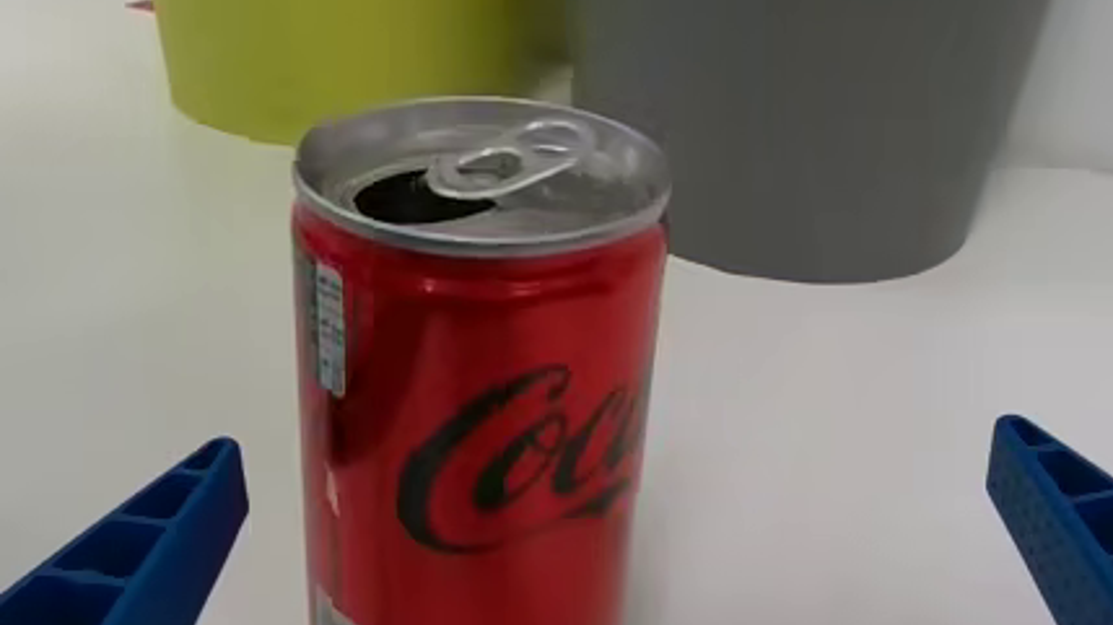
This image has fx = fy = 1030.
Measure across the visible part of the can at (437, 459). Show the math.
Real span: about 4.8 cm
Endpoints: (302, 459), (639, 459)
Apparent span = 639 - 302 = 337 px
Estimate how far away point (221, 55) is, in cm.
40.6
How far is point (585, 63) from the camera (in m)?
0.362
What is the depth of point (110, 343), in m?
0.273
